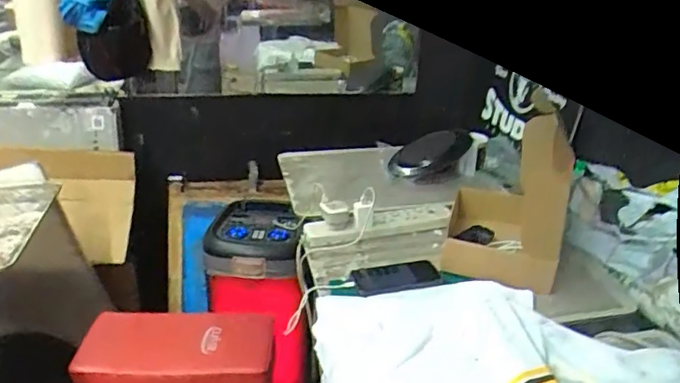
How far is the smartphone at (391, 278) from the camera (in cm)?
103.9
